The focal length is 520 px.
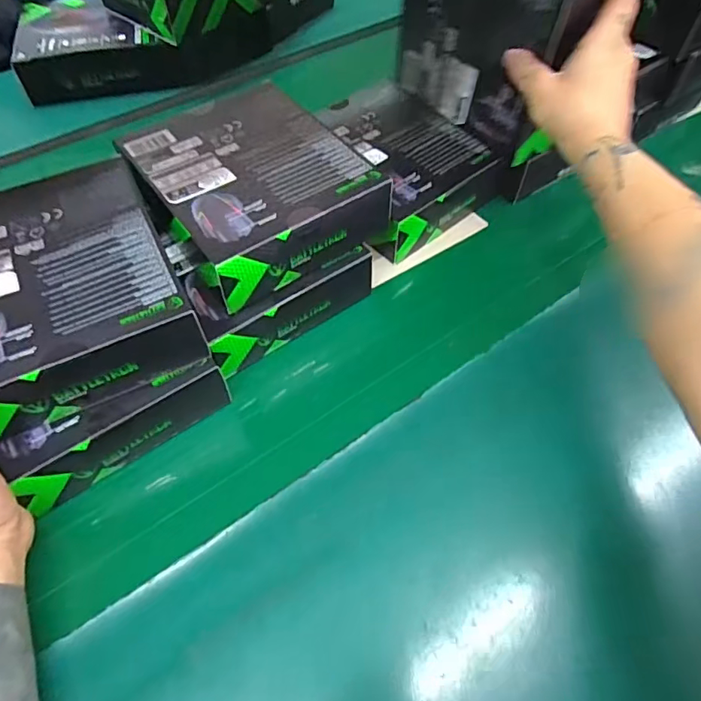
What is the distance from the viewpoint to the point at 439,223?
0.507 meters

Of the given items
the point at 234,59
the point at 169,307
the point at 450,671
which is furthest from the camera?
the point at 234,59

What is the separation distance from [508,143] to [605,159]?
133 millimetres

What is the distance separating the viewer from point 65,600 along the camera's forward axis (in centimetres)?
35.3

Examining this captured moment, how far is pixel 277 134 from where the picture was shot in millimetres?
437

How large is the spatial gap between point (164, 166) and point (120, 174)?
34 millimetres

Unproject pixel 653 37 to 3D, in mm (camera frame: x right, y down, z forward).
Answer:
(296, -306, 507)

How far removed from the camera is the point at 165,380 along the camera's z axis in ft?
1.206

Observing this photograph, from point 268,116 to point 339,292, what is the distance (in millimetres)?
165

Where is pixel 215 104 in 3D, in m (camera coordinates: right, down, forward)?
(-0.120, -0.219, 0.461)

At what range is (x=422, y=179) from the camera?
0.486m

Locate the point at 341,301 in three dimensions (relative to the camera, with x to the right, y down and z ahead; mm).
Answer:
(-8, -42, 452)

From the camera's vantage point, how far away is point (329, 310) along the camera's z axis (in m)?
0.448

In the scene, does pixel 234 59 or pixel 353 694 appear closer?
pixel 353 694

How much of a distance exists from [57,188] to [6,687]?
12.96 inches

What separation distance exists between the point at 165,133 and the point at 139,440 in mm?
255

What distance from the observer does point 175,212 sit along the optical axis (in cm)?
38.9

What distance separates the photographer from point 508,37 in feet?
1.441

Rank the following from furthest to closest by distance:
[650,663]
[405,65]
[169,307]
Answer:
[405,65] > [650,663] > [169,307]

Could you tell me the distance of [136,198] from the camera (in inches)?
15.50

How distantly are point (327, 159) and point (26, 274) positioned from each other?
9.30 inches

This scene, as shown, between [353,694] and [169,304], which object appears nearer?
[169,304]

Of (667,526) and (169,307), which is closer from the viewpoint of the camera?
(169,307)
